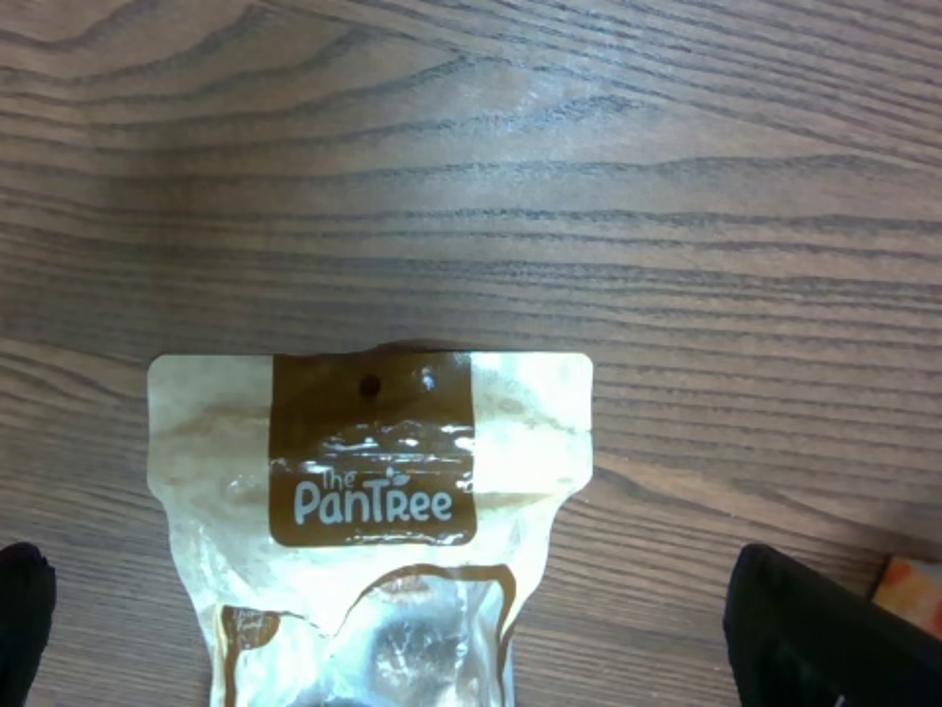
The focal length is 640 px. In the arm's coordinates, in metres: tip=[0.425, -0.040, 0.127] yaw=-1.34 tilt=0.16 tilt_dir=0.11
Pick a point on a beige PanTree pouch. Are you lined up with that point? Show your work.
Beige PanTree pouch: pixel (366, 474)
Spot straight below the gripper: (369, 340)
Error right in the picture ≈ -0.001 m
Error up in the picture ≈ -0.041 m
Picture right, in the arm's axes = (cos(yaw), sin(yaw)) = (cos(-1.34), sin(-1.34)) = (0.229, -0.973)
Picture up, in the arm's axes = (-sin(yaw), cos(yaw)) = (0.973, 0.229)
Move = error right * picture right + error up * picture up = -0.001 * (0.229, -0.973) + (-0.041) * (0.973, 0.229) = (-0.040, -0.008) m
Goal = tip + move = (0.425, -0.040) + (-0.040, -0.008) = (0.385, -0.048) m
Length of the move = sqrt((-0.040)^2 + (-0.008)^2) = 0.041 m
Lined up (within 0.02 m)? 0.041 >= 0.02, so no
